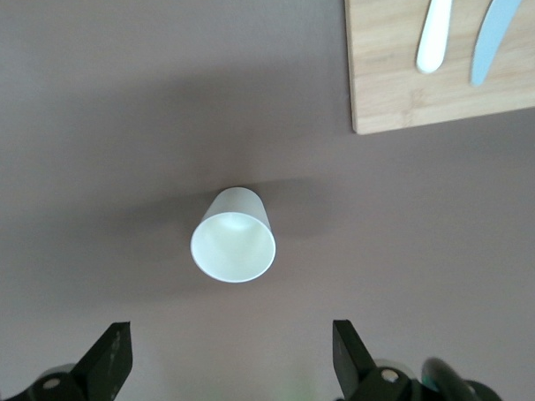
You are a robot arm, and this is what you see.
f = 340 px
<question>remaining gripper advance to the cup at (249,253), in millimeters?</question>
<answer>About 196 millimeters along the axis.</answer>
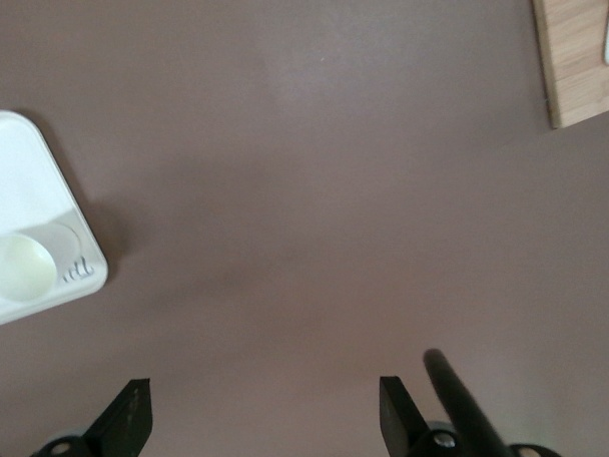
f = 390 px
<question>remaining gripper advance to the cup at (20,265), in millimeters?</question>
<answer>About 245 millimeters along the axis.</answer>
